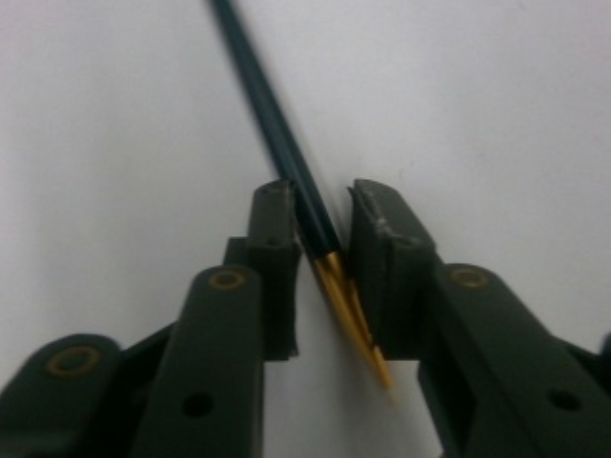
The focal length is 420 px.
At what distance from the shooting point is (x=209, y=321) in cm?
6.0

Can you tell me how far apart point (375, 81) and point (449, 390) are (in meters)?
0.080

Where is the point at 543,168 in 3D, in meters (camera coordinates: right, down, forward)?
(0.064, -0.016, 0.114)

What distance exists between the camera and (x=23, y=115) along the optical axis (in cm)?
10.9

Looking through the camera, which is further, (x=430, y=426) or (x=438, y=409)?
(x=430, y=426)

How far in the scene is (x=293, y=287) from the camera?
76mm

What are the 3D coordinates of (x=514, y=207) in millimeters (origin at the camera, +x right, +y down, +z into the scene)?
(56, -6, 113)

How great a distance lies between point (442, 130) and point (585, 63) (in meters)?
0.044

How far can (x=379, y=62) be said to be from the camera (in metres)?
0.114

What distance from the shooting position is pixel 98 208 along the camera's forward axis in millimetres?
109

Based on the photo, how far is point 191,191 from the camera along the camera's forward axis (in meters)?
0.110

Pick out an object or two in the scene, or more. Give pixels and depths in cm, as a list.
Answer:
- brush (272, 123): 10.9 cm

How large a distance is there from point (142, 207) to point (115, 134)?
21 millimetres

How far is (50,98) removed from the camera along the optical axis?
0.360 ft

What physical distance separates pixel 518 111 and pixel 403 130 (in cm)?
3.2

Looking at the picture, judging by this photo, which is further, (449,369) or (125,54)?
(125,54)

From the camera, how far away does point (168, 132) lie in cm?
11.1
